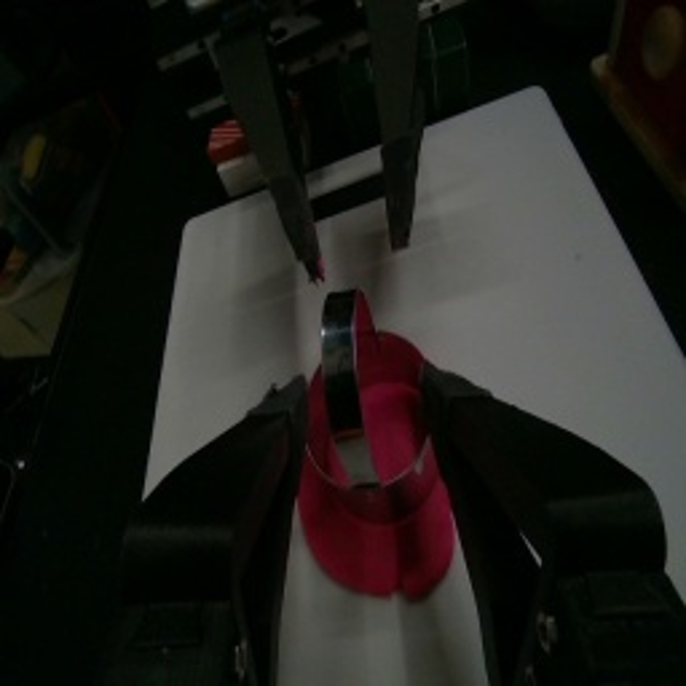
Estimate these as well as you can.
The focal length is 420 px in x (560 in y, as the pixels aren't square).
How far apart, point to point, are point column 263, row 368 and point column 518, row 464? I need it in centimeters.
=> 19.0
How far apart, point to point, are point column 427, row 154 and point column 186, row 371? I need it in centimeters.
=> 20.0
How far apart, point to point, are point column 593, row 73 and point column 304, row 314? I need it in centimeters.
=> 22.7
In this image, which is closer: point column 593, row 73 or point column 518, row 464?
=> point column 518, row 464
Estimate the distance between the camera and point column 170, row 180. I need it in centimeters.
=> 39.1
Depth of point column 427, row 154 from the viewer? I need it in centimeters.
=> 29.8
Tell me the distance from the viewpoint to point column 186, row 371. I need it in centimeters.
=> 27.3
